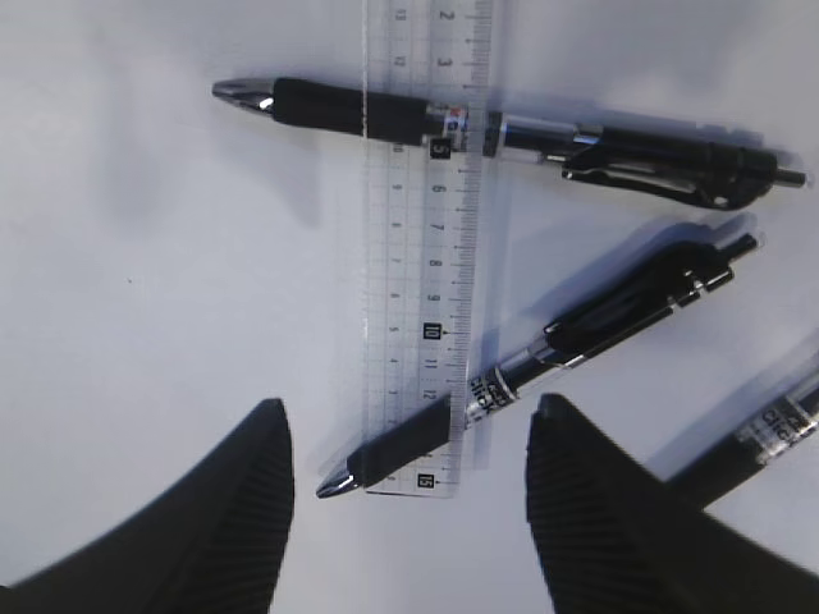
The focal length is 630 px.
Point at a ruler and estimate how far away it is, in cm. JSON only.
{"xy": [425, 45], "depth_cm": 15.7}
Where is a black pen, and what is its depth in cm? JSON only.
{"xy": [783, 422], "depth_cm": 17.6}
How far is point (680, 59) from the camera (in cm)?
15.4
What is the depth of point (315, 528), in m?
0.217
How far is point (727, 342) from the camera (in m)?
0.179
